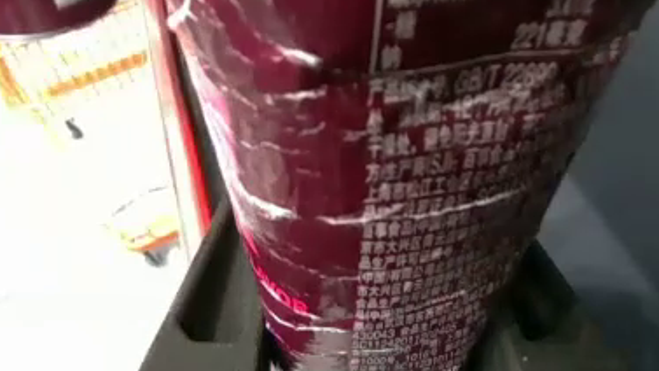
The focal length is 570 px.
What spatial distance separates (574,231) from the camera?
0.23 meters

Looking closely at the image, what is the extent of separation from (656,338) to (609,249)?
38 mm

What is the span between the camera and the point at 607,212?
0.24 meters

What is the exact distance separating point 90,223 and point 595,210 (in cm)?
131.8

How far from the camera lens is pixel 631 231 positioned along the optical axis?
232mm

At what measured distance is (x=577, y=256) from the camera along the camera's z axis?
0.748 feet

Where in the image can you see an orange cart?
[79,56]

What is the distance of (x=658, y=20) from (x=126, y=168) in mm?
1314

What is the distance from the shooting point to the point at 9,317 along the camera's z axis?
1218mm

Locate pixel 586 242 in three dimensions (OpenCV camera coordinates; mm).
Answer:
(104, 23, 231)

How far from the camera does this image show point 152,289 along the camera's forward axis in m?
1.23

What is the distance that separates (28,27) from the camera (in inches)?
8.75

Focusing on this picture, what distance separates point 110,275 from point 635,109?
1.21m

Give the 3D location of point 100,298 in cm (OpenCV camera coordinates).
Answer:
(-50.2, 24.7, 123.1)

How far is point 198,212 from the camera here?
0.854 feet
